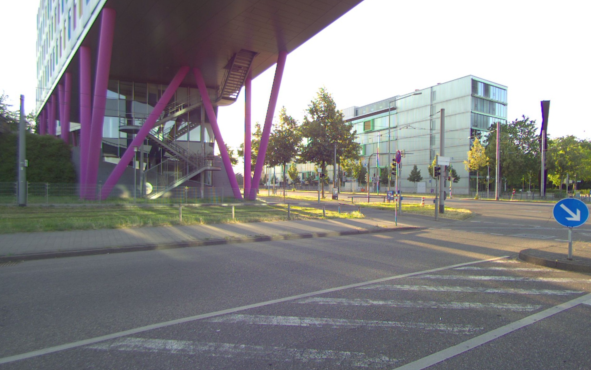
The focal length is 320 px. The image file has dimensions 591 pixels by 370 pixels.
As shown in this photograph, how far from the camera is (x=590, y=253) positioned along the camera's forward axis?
6627 millimetres

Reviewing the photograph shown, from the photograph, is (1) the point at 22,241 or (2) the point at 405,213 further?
(2) the point at 405,213

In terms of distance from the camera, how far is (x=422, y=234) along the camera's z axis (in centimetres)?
1116

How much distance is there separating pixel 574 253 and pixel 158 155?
115 ft

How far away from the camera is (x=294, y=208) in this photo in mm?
20920

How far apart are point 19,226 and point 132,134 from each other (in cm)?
2619

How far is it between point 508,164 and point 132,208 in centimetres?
6216

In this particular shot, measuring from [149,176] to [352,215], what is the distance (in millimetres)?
20453

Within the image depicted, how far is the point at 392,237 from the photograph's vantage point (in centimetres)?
1055

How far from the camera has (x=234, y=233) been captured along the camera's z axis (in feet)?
33.6

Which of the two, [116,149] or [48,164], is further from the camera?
[116,149]

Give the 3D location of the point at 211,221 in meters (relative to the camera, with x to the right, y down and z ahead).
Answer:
(-3.35, 1.39, 12.90)

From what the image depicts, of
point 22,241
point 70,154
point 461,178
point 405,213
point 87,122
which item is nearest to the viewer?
point 22,241

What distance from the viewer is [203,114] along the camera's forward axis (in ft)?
118

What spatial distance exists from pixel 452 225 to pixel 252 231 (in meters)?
9.14

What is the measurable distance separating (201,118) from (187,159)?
14.0 ft

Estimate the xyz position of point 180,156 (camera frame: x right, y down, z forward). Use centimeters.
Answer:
(-1184, -285, 3347)

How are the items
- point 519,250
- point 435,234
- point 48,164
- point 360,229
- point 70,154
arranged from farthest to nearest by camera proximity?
point 70,154 → point 48,164 → point 360,229 → point 435,234 → point 519,250

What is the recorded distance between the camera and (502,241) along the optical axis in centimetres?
961

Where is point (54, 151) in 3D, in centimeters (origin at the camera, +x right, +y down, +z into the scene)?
(-2299, -302, 3148)

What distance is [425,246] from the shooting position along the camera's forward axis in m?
8.65

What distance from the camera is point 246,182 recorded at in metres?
33.0

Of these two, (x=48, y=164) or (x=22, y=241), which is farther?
(x=48, y=164)
